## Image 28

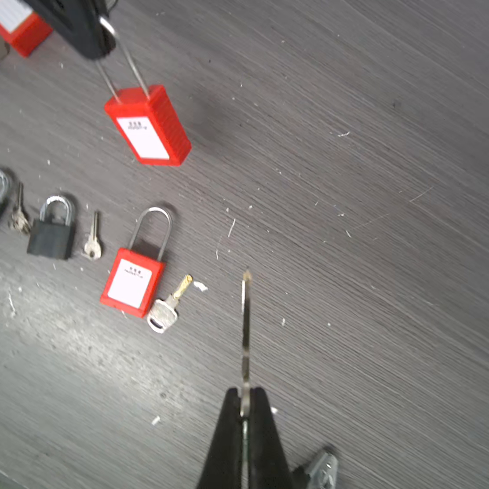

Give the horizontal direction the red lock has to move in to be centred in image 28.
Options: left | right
right
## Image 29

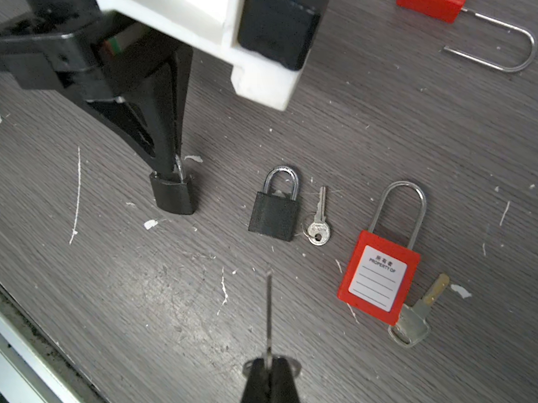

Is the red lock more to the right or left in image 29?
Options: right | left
right
